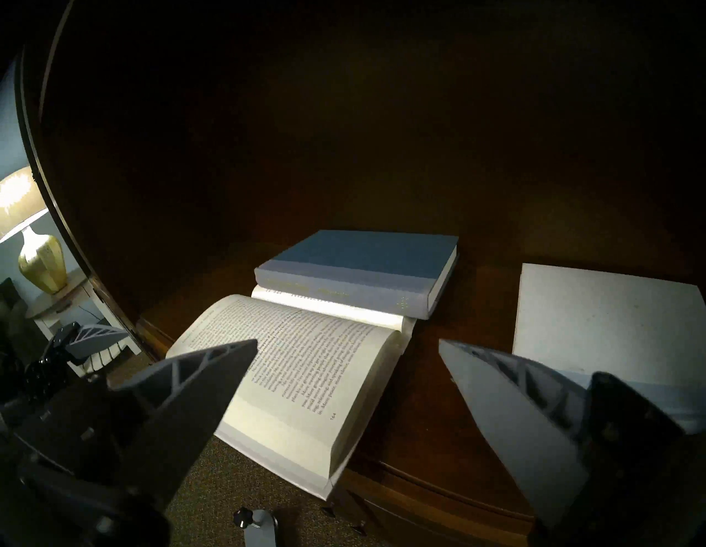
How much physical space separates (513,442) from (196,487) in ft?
4.249

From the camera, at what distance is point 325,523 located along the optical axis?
721 mm

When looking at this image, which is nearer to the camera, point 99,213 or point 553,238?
point 553,238

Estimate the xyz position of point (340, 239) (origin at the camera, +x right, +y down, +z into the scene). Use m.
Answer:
(-0.013, -0.052, 0.429)

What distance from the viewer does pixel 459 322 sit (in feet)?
0.960

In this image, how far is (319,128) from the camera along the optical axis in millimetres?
379

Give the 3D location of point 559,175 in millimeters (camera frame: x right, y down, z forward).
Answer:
(229, -104, 258)

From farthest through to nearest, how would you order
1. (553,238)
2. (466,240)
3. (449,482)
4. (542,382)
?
(466,240) > (553,238) > (449,482) > (542,382)

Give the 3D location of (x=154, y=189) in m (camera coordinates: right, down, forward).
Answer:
(-0.387, -0.163, 0.489)

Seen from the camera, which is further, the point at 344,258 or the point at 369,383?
the point at 344,258

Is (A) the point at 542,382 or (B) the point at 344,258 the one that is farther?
(B) the point at 344,258

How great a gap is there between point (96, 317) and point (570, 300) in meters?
2.542

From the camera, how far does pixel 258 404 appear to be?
0.703 feet

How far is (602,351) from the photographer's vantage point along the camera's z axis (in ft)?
0.636

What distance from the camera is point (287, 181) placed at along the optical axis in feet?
1.542

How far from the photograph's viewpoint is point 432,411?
0.219 m

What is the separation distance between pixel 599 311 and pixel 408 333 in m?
0.196

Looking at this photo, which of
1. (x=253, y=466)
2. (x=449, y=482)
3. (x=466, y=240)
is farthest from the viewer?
(x=253, y=466)

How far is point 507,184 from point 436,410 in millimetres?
258

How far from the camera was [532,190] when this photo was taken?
282 mm

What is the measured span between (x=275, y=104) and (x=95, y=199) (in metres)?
0.357

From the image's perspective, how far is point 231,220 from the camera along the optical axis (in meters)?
0.629

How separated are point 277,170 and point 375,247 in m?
0.241
